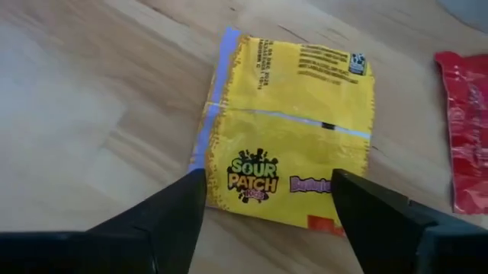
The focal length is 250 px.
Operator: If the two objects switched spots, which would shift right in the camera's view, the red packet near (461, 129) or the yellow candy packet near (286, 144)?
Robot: the yellow candy packet
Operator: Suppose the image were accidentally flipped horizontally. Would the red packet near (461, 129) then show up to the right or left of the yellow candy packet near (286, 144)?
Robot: left
